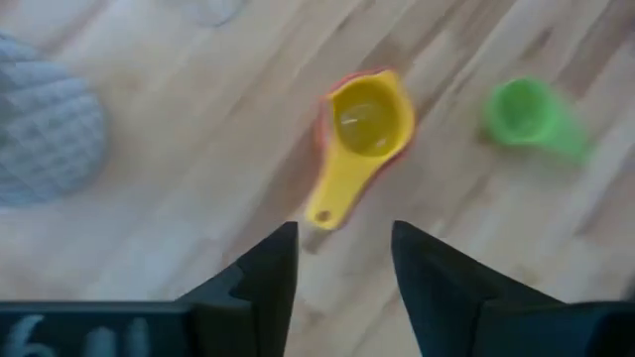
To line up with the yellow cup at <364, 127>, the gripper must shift right.
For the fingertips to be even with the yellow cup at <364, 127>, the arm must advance 19.8 centimeters.
